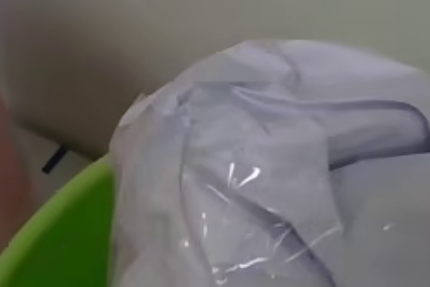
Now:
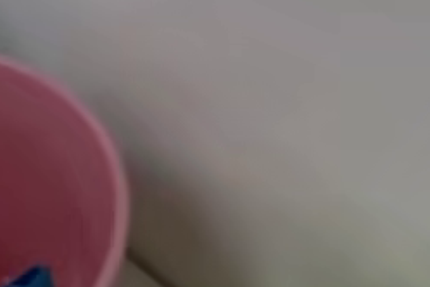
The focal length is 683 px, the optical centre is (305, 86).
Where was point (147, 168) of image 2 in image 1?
[56, 46]
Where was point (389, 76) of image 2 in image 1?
out of view
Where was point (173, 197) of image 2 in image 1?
[94, 73]
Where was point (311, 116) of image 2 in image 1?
out of view
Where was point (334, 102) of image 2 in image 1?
out of view
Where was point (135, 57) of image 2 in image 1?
out of view
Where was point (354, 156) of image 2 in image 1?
out of view
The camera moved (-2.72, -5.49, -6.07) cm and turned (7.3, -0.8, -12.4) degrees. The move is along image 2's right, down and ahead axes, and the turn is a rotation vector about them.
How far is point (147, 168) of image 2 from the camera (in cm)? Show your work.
Same point in image 1: (56, 46)
Lens distortion: small
Without the rotation = (56, 46) rotated by (-7.3, 0.8, 12.4) degrees = (73, 81)
Disparity in y = 81 - 168 = -87 px
Pixels from centre = 81 - 86 = -5 px
Depth = (focal length * move down - pixels from centre * move ahead) / disparity = (683 * (-5.49) - (-5) * (-6.07)) / (-87) = (-3749.67 - 30.35) / (-87) = -3780.02 / (-87) = 43.4 cm
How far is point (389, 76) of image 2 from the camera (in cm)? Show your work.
Same point in image 1: out of view, so can't triangulate
Depth ≈ 30.2 cm
